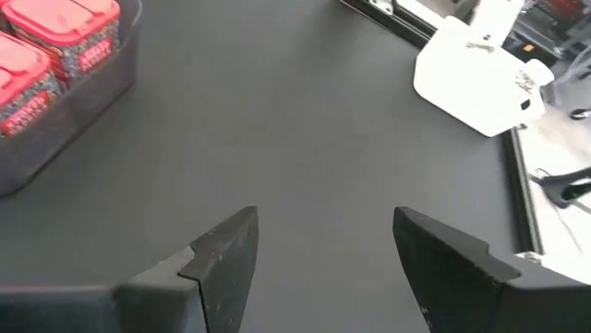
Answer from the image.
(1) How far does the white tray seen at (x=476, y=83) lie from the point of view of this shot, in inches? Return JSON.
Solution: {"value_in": 18.6}
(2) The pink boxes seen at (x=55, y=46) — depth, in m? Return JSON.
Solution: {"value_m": 0.214}
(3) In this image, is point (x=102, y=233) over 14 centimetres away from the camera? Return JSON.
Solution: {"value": true}
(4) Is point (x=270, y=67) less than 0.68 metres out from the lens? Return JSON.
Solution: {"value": true}
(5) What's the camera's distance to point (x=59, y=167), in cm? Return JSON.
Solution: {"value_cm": 24.9}
